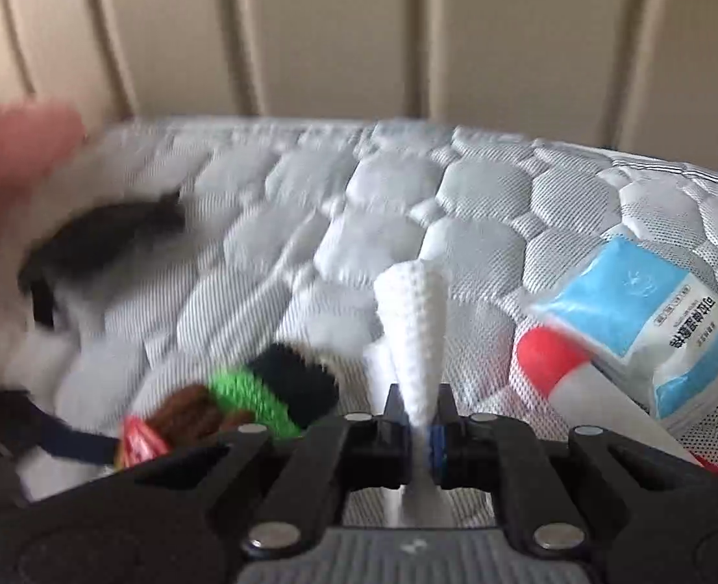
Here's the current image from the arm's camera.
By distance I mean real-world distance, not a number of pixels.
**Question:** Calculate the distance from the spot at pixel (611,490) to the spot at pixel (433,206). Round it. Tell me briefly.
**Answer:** I'd say 11in.

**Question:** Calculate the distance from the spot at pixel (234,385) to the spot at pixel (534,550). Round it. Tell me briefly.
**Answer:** I'd say 7in.

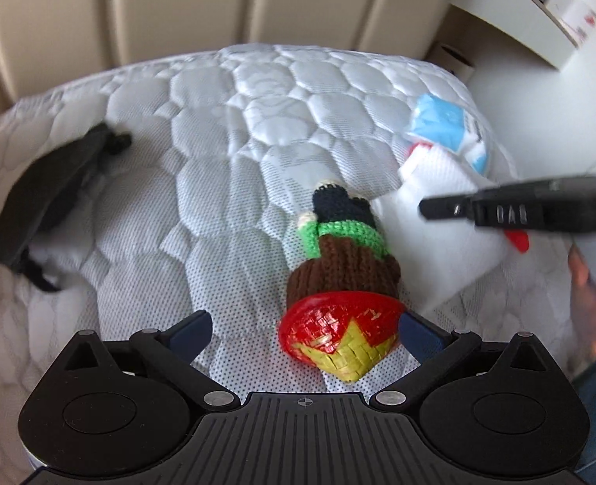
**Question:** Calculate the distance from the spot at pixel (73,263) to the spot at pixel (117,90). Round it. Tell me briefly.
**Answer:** I'd say 8in.

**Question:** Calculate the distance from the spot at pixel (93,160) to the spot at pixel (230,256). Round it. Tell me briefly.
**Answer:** I'd say 5in.

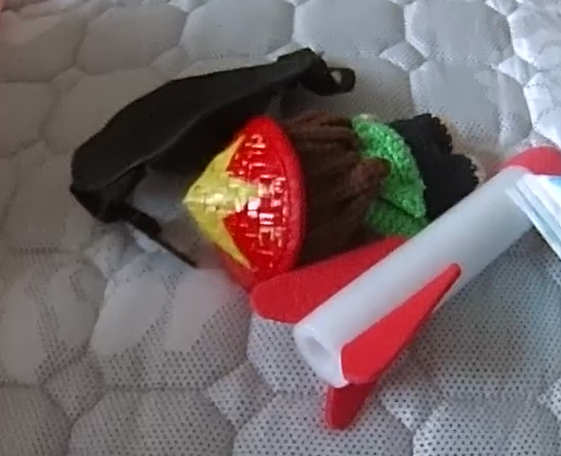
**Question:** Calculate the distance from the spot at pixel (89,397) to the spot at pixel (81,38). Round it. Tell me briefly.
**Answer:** I'd say 10in.

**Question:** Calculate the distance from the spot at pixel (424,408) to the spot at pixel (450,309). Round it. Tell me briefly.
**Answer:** I'd say 2in.

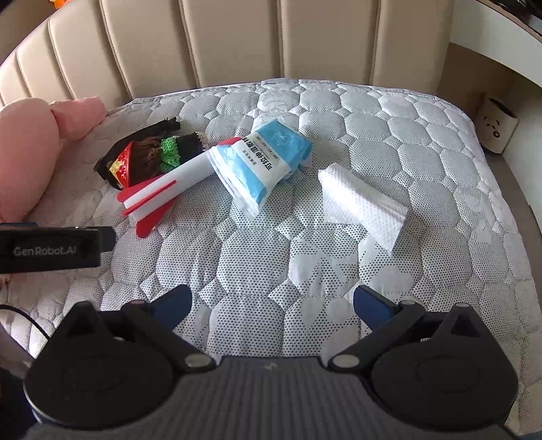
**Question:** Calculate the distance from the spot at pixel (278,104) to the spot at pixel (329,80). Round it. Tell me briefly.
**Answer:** I'd say 5in.

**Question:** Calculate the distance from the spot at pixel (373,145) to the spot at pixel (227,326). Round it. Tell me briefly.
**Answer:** I'd say 11in.

